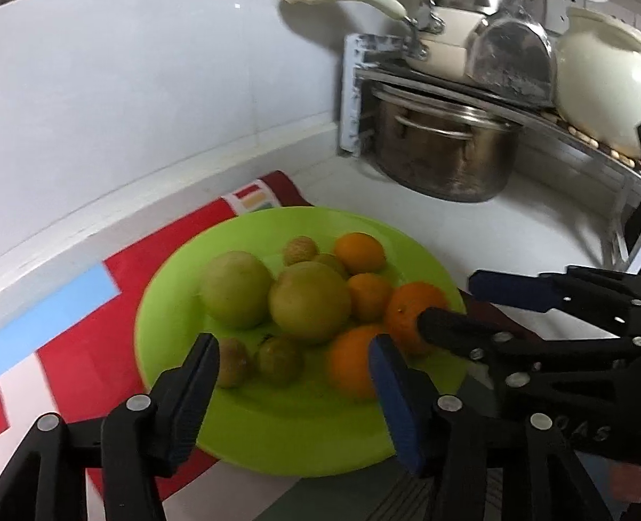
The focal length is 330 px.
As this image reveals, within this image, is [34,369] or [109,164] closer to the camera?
[34,369]

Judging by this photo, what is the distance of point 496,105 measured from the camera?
26.3 cm

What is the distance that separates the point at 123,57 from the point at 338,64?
0.274m

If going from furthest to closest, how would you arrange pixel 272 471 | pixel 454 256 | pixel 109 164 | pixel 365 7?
pixel 365 7 > pixel 454 256 > pixel 109 164 > pixel 272 471

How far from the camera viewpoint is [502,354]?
0.104m

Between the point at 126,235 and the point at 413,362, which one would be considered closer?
the point at 413,362

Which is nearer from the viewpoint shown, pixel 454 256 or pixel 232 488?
pixel 232 488

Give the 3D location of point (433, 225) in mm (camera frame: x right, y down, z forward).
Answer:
(117, -35, 322)

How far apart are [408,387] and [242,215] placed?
226 mm

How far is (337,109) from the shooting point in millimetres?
415

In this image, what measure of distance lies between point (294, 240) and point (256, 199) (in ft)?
0.274

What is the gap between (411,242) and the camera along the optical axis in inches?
10.26

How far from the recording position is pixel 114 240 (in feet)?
0.780

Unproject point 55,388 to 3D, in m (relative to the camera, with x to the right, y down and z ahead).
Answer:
(-0.179, 0.090, 0.157)

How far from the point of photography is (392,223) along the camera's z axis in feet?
1.056

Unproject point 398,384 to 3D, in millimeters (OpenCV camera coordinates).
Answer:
(23, 36, 90)

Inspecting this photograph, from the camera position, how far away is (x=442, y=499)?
0.156ft

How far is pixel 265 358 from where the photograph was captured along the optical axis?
0.173 m

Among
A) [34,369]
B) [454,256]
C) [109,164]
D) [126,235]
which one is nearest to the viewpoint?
[34,369]

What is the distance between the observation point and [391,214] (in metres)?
0.334

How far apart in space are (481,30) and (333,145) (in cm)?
24.4

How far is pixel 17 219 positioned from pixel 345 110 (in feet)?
1.214

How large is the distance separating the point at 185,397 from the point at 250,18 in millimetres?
320
